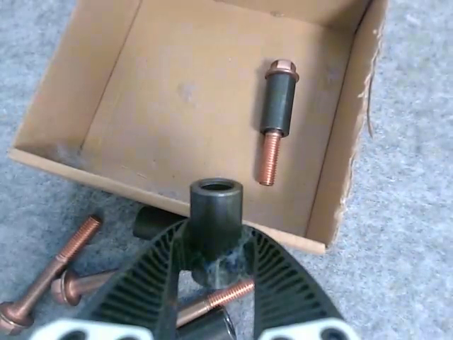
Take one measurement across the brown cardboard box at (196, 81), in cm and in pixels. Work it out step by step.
Actual span ≈ 15.7 cm
Edge pixels: (61, 42), (360, 129)
Apparent span = √((360 - 61)² + (129 - 42)²) = 311 px
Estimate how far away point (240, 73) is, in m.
0.21
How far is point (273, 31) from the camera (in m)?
0.22
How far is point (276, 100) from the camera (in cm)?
19.0
